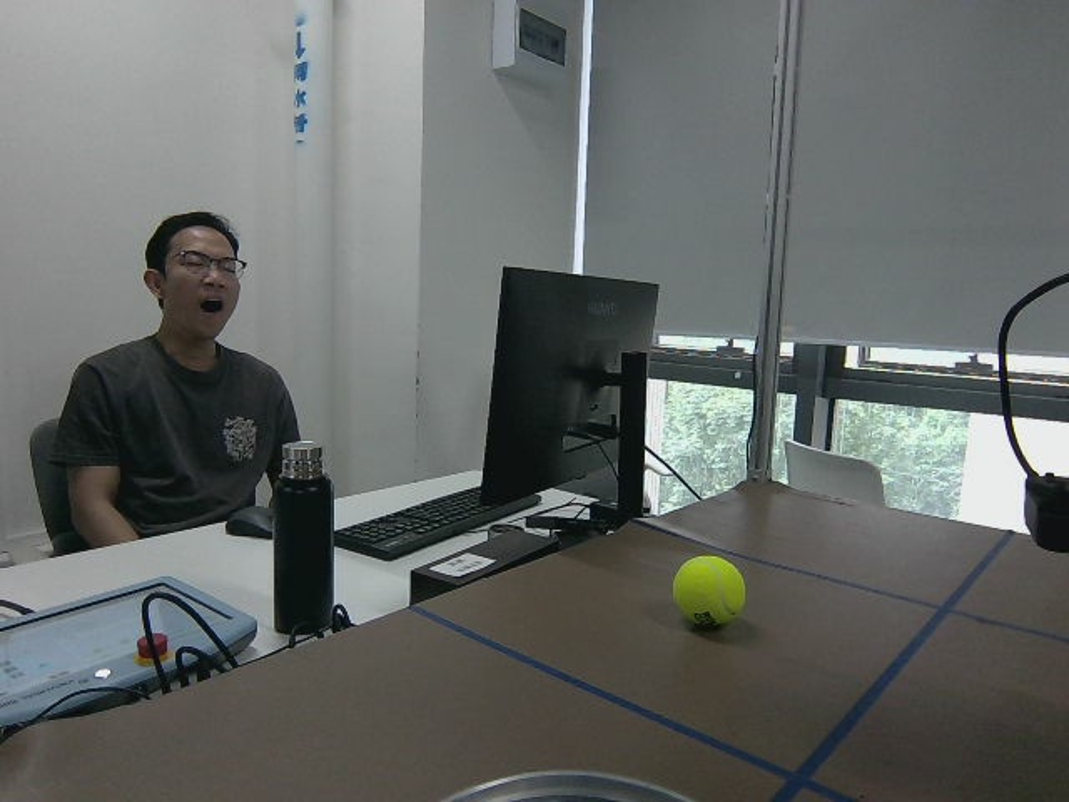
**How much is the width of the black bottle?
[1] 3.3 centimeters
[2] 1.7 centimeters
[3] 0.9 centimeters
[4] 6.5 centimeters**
[4]

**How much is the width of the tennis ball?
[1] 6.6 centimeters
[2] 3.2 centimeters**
[1]

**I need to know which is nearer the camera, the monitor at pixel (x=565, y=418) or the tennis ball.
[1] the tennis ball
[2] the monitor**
[1]

